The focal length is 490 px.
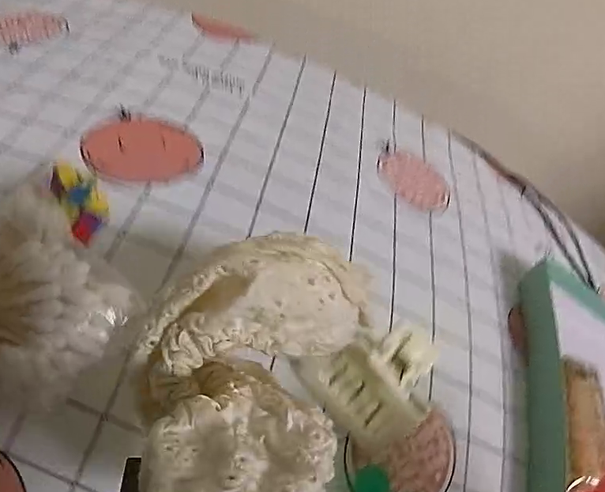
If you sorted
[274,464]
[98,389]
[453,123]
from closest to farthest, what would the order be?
[274,464]
[98,389]
[453,123]

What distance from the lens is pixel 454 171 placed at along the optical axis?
0.406 m

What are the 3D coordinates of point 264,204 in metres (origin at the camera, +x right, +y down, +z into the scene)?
(-0.021, -0.024, 0.276)

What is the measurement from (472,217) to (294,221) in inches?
6.66

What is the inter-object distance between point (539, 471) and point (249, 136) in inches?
10.56

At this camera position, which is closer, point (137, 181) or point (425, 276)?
point (137, 181)

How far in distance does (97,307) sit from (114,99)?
193mm

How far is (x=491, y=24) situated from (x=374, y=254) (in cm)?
31.7

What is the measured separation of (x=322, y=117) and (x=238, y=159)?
0.104 metres

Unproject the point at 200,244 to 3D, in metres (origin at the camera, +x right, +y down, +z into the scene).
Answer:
(-0.051, -0.001, 0.238)

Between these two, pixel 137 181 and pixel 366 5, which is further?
pixel 366 5

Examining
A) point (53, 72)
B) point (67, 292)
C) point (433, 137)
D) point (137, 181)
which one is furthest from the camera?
point (433, 137)

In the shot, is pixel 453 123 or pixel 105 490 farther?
pixel 453 123

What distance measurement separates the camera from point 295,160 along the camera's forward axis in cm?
31.6

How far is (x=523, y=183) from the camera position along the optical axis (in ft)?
1.519

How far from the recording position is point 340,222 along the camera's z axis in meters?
0.293

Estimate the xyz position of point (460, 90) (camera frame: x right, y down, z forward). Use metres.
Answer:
(0.176, -0.171, 0.491)

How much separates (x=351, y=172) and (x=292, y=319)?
0.220 meters

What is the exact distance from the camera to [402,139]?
399mm

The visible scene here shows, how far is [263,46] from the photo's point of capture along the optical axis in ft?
1.358

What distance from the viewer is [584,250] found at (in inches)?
17.83

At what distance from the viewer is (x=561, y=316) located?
0.341 m

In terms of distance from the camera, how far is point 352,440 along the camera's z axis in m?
0.202
